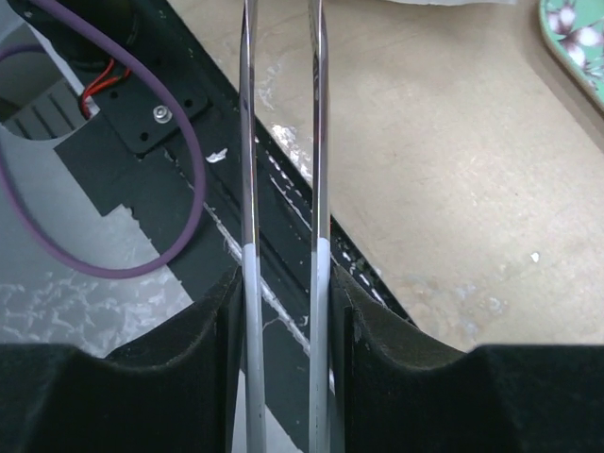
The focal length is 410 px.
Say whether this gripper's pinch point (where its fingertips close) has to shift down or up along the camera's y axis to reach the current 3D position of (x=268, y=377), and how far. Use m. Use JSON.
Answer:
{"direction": "down", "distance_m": 0.088}

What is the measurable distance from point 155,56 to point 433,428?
319 mm

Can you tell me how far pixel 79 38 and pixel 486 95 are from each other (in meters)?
0.28

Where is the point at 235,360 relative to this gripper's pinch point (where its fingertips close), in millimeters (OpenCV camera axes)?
(-12, 17, -44)

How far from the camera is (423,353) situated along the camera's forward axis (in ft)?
0.24

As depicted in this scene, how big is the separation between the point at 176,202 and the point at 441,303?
0.20 meters

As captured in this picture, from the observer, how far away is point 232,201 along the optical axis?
0.979 feet

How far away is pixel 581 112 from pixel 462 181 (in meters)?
0.10

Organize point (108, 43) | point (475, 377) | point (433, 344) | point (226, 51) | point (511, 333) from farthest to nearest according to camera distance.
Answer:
1. point (226, 51)
2. point (511, 333)
3. point (108, 43)
4. point (433, 344)
5. point (475, 377)

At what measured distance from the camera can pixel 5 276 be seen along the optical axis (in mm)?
294

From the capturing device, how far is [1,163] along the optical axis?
301 mm

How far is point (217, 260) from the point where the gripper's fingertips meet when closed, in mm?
153

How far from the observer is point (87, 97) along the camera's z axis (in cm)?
29.9

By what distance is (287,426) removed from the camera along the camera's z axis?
0.919ft

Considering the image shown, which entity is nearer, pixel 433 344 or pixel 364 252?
pixel 433 344

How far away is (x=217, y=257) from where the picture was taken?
0.29 m

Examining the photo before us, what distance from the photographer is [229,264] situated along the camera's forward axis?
29.1cm

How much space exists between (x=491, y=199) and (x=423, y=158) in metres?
0.06

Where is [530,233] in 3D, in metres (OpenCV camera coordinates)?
(0.164, 0.005, 0.294)

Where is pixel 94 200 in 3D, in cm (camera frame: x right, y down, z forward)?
(-15.3, -1.9, 29.6)

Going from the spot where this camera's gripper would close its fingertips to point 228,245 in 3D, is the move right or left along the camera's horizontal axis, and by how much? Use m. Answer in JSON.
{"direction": "left", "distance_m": 0.047}

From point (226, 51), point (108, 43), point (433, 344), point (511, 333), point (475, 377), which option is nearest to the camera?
point (475, 377)

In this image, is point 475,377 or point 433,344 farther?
point 433,344

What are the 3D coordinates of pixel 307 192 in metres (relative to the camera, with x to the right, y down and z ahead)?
(0.004, -0.025, 0.299)

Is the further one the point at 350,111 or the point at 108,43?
the point at 350,111

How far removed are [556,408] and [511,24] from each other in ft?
1.14

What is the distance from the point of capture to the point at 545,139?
29.9 cm
